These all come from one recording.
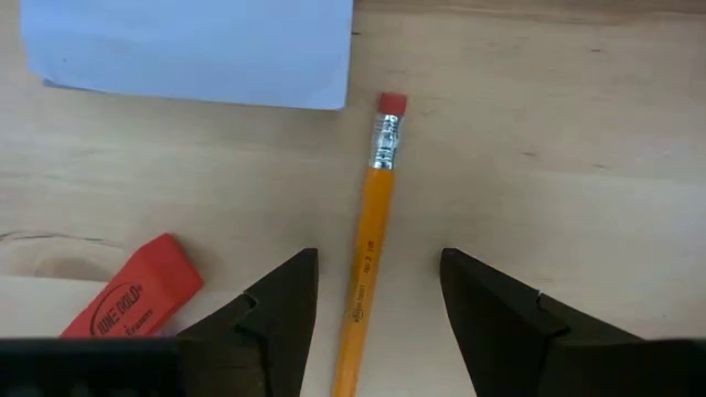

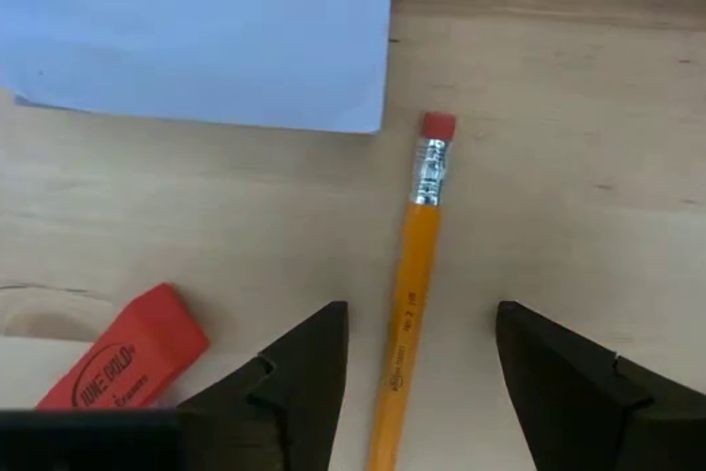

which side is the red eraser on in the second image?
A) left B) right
A
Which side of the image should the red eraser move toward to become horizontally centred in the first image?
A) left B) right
B
